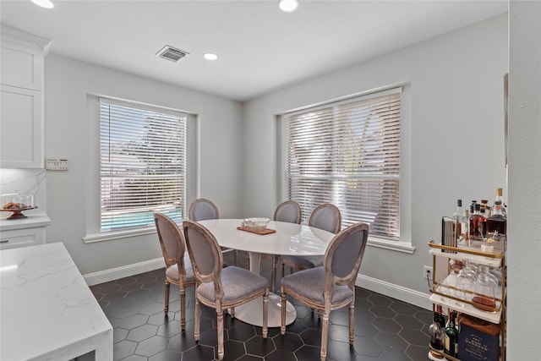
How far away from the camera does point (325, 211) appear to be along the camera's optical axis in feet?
9.87

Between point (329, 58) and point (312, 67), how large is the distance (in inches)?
11.1

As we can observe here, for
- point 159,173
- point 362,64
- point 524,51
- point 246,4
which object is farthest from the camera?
point 159,173

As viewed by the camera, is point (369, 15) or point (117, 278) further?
point (117, 278)

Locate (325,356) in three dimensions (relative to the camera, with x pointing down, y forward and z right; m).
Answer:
(1.24, 1.81, 0.38)

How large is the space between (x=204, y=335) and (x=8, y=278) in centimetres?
154

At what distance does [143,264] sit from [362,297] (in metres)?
2.86

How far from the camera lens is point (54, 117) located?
113 inches

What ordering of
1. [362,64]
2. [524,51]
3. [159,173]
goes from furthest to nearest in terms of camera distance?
[159,173], [362,64], [524,51]

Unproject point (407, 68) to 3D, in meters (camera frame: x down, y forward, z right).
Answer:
(-1.18, 2.70, 1.43)

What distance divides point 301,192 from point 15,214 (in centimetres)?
330

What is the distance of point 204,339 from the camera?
6.86 ft

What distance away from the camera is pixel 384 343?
6.75ft

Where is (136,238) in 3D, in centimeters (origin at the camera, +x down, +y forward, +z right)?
(80, 353, -184)

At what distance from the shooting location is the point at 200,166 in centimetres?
416

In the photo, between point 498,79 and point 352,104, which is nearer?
point 498,79

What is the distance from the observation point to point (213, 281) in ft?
6.08

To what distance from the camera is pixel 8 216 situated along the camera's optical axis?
251cm

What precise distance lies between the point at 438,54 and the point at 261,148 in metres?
2.68

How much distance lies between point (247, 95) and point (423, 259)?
3407 millimetres

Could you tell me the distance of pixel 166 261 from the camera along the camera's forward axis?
7.72ft

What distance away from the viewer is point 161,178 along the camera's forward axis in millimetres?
3852

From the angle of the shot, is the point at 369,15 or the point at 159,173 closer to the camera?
the point at 369,15
